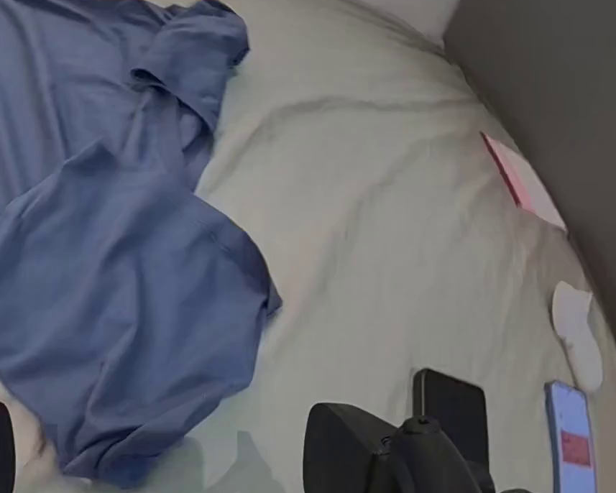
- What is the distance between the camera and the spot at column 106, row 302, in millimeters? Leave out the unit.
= 205
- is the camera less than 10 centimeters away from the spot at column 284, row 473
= no
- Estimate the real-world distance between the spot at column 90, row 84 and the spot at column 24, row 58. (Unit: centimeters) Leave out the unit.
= 8.7
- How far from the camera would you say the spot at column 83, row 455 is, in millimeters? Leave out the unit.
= 156
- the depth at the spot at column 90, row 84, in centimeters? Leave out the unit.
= 31.8
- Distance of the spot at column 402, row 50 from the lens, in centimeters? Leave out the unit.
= 93.8
